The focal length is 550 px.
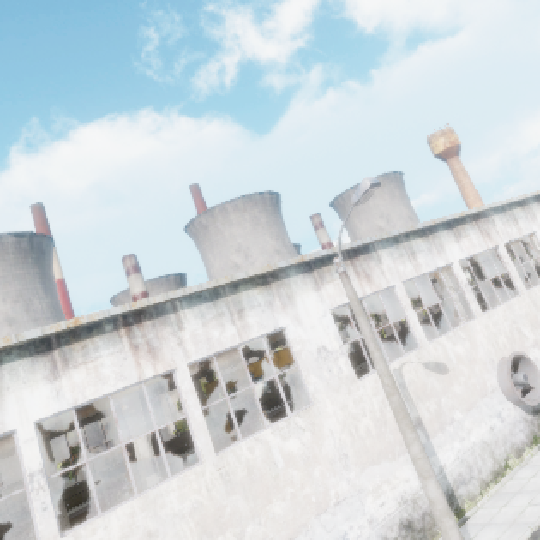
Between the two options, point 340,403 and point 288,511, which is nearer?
point 288,511

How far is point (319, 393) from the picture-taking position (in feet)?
62.2

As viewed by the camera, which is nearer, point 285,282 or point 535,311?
point 285,282

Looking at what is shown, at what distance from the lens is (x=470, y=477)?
21029mm

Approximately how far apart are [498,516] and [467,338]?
7.01 metres

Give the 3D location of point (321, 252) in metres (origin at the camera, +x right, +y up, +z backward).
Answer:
(1.98, 0.71, -20.38)

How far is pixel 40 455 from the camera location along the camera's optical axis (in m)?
14.6

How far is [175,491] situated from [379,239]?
38.0 feet

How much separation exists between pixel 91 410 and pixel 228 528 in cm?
1615

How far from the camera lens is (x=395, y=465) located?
1954 cm

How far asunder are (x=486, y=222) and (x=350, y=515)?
15786 mm

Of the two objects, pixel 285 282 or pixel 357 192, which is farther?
pixel 285 282

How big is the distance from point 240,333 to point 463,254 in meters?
12.5

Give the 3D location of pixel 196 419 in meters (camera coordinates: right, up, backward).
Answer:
(-1.94, -4.01, -16.69)

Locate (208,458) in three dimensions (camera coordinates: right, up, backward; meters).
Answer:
(-1.56, -5.00, -16.53)

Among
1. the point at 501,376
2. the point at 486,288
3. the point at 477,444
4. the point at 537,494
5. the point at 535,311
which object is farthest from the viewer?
the point at 486,288

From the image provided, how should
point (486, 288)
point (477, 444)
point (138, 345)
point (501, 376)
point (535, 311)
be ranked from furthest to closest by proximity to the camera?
point (486, 288), point (535, 311), point (501, 376), point (477, 444), point (138, 345)

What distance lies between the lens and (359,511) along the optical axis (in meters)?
18.3

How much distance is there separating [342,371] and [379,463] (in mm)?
3127

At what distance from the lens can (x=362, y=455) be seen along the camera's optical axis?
1903cm

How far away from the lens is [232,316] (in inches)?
718

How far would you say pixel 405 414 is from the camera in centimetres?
1451

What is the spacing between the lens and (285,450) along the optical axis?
17732 mm
